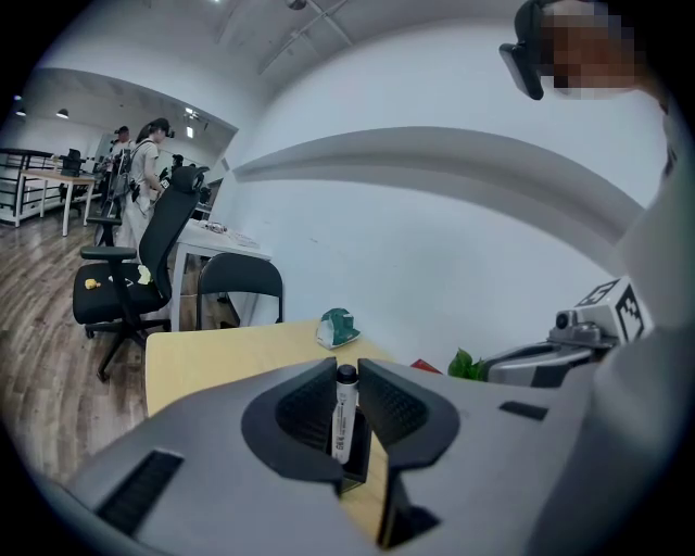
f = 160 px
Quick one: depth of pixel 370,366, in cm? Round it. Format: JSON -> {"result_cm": 10}
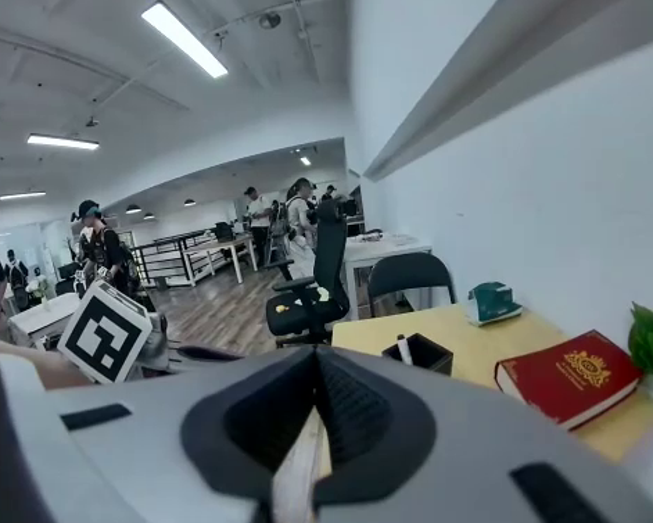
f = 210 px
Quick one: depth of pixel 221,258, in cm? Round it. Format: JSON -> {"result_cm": 495}
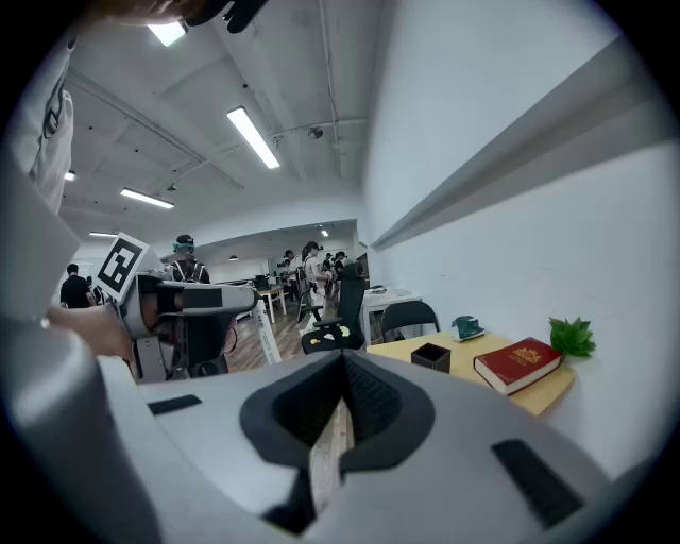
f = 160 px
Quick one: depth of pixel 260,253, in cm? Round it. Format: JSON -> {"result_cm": 456}
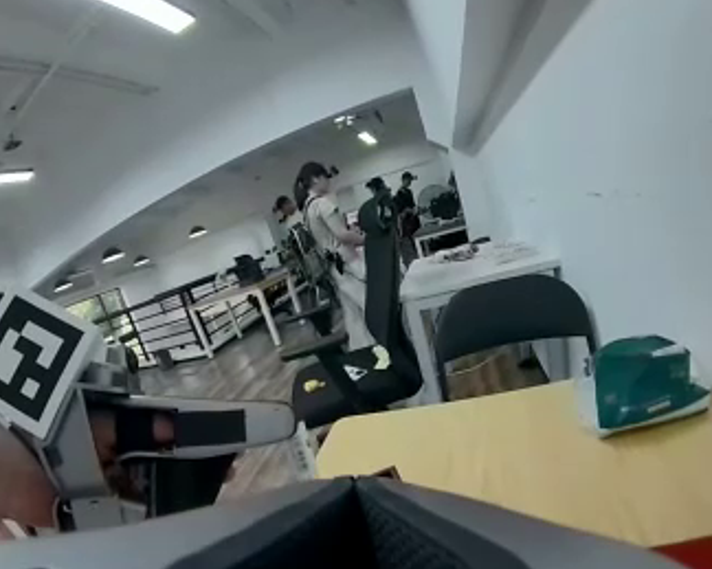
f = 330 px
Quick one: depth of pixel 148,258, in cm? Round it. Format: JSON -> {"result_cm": 516}
